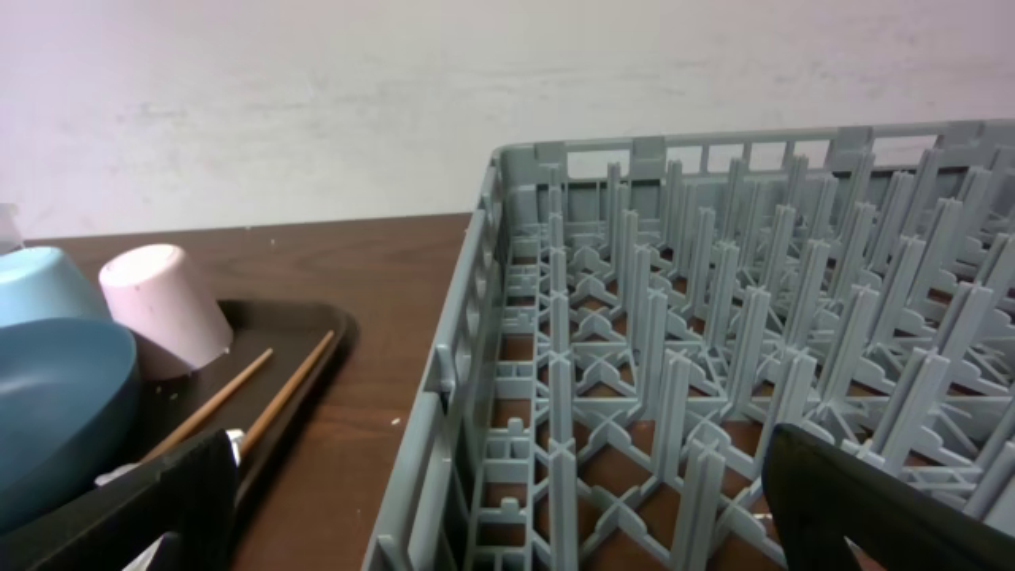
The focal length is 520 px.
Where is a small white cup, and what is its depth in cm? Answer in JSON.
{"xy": [159, 302], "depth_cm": 35.4}
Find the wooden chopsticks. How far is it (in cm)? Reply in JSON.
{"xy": [286, 389], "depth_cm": 35.3}
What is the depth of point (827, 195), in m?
0.410
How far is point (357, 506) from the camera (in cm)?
28.1
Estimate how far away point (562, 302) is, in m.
0.288
